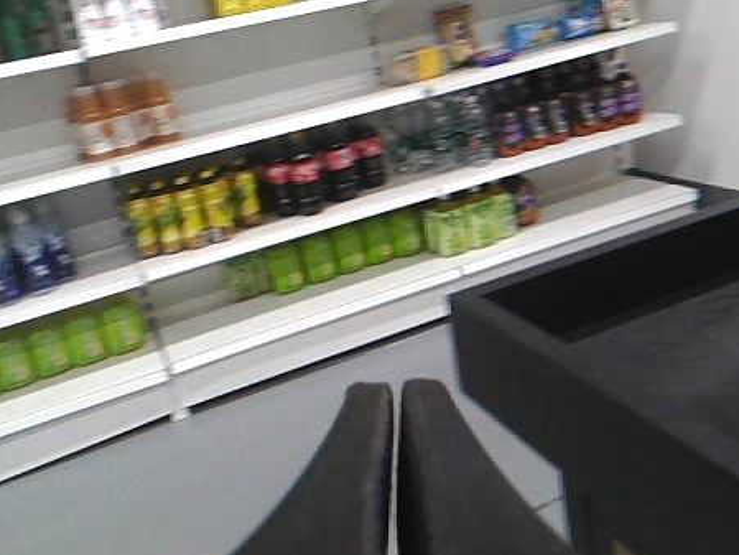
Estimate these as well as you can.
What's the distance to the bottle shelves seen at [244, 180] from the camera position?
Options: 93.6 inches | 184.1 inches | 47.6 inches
93.6 inches
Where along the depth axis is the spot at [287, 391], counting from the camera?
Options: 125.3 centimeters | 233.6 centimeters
233.6 centimeters
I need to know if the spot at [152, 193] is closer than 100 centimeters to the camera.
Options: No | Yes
No
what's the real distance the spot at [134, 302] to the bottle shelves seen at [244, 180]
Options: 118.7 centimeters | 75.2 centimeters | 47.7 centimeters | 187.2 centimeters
47.7 centimeters
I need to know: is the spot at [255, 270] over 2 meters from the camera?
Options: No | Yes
Yes
